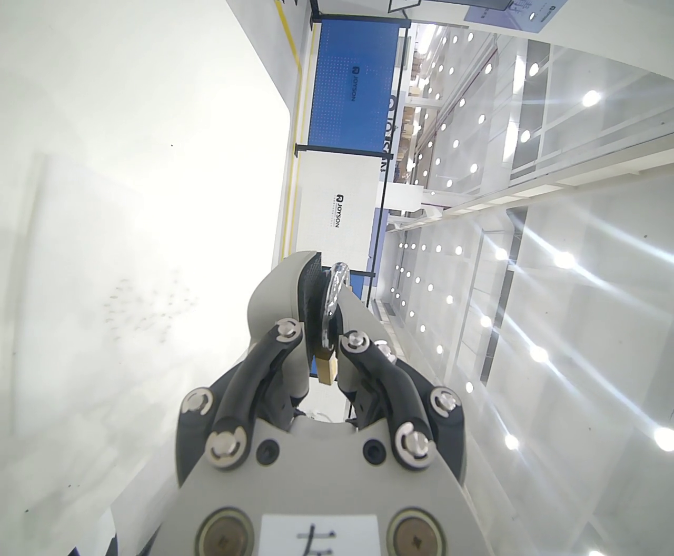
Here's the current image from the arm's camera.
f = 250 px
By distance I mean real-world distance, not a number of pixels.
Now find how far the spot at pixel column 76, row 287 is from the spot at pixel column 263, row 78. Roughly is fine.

45 centimeters

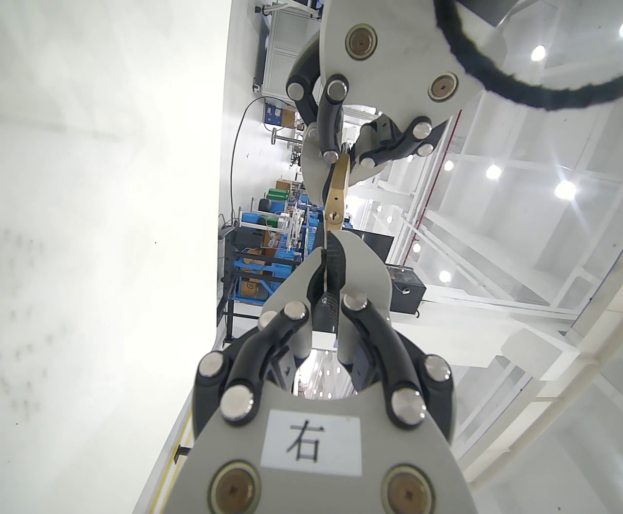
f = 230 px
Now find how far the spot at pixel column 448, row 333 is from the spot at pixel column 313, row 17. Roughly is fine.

356 centimeters

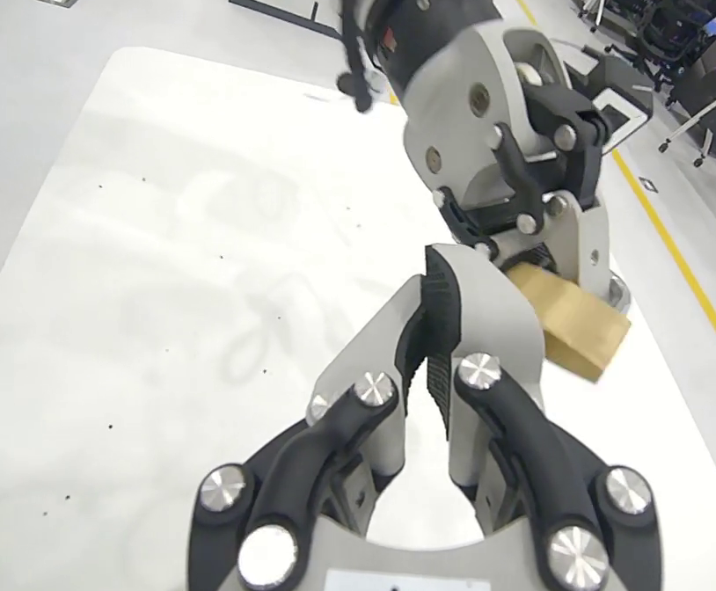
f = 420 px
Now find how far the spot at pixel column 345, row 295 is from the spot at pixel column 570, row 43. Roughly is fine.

437 centimeters

